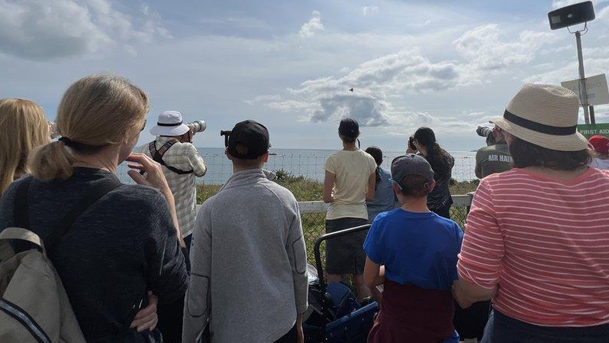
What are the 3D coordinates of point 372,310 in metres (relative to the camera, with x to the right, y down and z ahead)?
(0.47, 0.97, 2.80)

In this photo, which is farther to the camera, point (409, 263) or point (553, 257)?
point (409, 263)

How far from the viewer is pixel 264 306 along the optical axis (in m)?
2.05

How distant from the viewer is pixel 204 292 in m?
2.06

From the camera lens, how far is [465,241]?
158 centimetres

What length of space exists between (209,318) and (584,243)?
1741 mm

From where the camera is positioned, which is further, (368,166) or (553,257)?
(368,166)

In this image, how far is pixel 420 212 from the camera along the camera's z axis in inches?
92.1

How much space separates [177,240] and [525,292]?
1.35m

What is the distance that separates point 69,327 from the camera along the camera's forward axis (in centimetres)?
121

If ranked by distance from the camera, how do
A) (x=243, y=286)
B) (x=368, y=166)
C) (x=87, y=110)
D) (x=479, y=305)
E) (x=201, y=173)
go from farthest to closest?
(x=368, y=166) > (x=201, y=173) > (x=479, y=305) > (x=243, y=286) > (x=87, y=110)

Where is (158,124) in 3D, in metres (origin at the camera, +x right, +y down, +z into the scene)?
(-1.45, -0.46, 3.88)

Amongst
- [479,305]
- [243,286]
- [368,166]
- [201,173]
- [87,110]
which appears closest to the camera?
[87,110]

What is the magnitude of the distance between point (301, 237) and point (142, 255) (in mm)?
1055

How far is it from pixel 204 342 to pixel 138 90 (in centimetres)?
137

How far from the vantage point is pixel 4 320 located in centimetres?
108

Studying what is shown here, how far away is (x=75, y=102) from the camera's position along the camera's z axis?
1375 mm

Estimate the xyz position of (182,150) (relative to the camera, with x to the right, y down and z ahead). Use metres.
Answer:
(-1.12, -0.19, 3.58)

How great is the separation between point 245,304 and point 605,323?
1517 millimetres

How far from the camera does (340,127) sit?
4.27m

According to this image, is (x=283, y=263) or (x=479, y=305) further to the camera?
(x=479, y=305)

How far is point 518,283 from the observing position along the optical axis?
155cm

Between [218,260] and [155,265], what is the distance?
2.22 ft
